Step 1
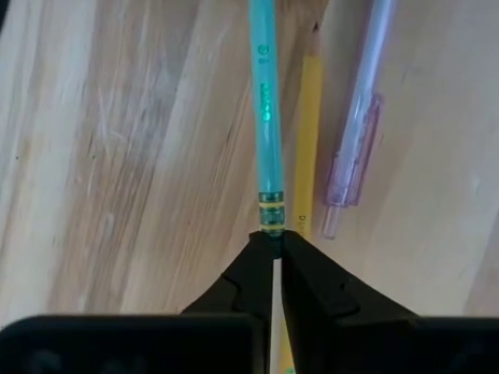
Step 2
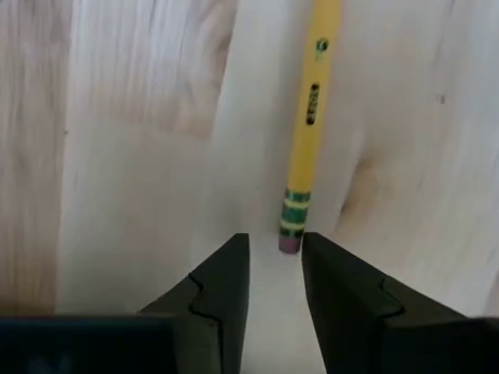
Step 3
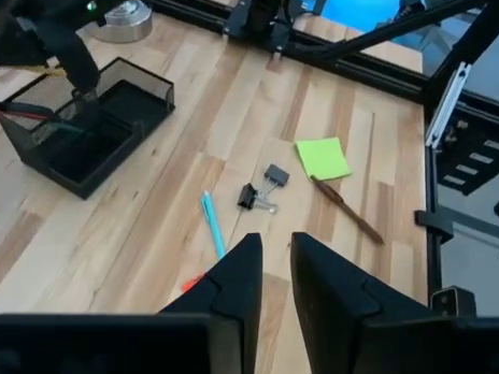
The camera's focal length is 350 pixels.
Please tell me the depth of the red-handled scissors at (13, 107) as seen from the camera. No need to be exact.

0.34 m.

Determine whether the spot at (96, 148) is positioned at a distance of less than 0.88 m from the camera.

Yes.

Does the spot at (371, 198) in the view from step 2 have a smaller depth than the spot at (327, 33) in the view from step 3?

Yes.

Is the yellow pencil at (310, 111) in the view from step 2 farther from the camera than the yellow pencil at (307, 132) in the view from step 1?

No.

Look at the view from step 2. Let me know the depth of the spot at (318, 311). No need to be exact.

0.09 m.

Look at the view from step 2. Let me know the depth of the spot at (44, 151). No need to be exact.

0.11 m.

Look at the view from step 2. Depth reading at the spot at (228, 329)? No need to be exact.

0.06 m.

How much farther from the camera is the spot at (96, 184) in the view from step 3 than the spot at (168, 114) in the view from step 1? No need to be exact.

0.32 m.

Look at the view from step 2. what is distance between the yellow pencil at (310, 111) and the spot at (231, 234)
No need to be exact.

0.05 m.

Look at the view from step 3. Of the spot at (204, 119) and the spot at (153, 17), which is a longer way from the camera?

The spot at (153, 17).

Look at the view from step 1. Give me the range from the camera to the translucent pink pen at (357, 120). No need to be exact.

0.13 m.

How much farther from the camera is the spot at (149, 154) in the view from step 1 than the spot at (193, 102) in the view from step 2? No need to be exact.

0.03 m.

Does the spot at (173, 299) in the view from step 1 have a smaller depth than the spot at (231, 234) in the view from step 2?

No.

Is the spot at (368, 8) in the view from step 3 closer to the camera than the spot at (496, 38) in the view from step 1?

No.

